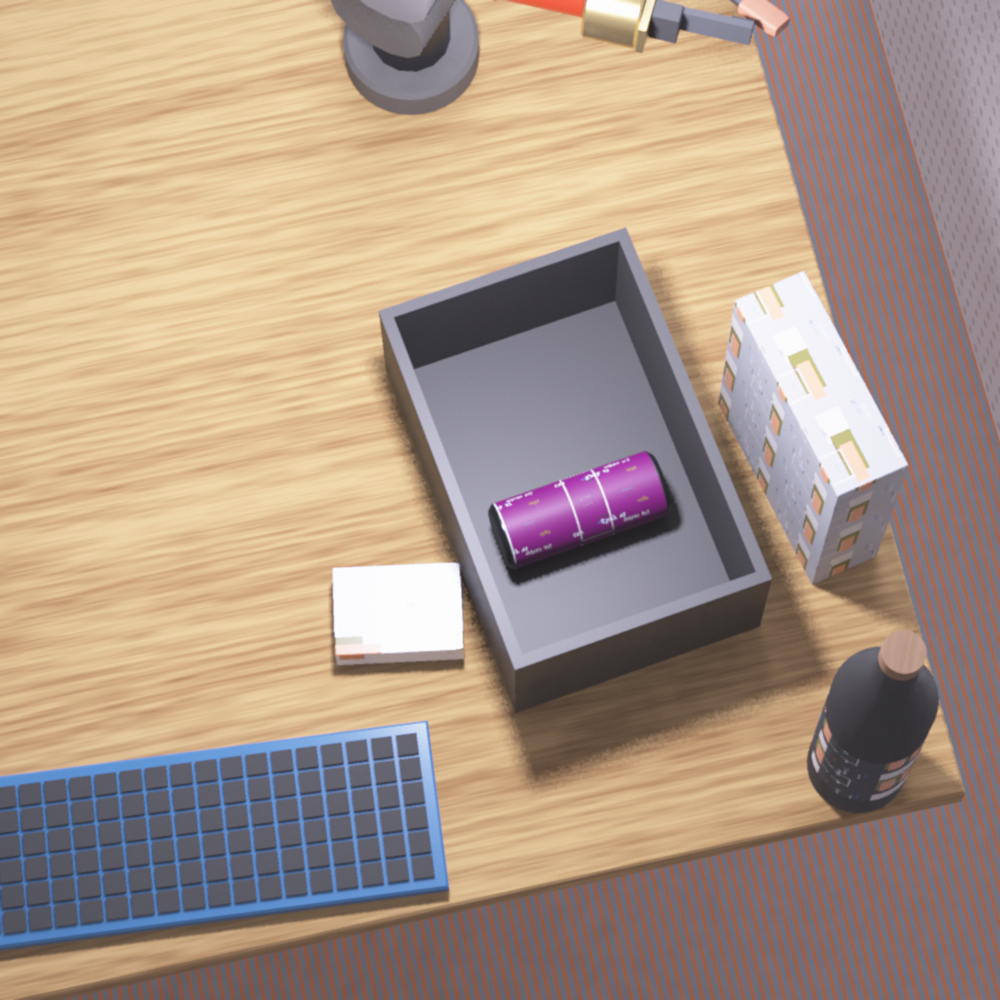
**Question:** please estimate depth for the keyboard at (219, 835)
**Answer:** about 7.3 ft

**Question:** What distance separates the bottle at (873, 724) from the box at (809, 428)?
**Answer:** about 0.7 ft

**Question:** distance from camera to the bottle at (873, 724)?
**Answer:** about 6.8 ft

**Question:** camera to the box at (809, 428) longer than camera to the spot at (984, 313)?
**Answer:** no

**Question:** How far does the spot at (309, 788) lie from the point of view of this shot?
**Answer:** about 7.4 ft

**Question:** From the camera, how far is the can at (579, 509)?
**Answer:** about 7.5 ft

